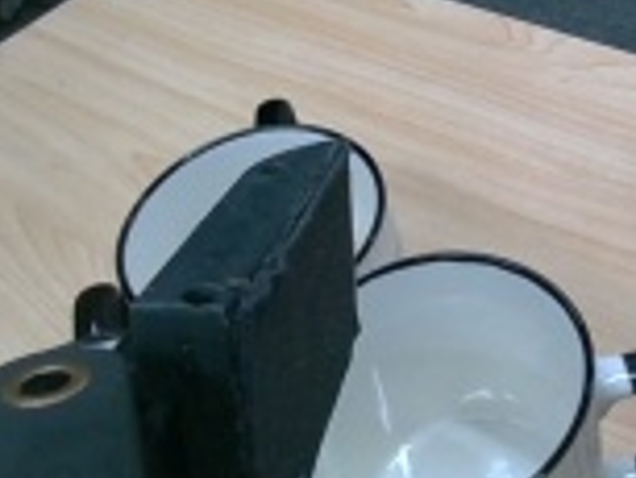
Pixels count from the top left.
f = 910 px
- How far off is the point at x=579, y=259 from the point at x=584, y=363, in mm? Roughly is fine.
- about 147 millimeters
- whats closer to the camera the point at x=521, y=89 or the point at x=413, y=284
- the point at x=413, y=284
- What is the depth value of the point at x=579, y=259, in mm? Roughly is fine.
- about 374 millimeters
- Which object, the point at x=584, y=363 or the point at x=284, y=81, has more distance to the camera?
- the point at x=284, y=81
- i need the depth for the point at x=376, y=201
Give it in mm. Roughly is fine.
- about 294 millimeters
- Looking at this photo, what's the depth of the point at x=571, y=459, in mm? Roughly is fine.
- about 225 millimeters
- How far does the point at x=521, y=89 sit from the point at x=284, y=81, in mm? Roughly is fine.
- about 133 millimeters
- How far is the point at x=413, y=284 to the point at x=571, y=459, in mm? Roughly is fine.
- about 75 millimeters
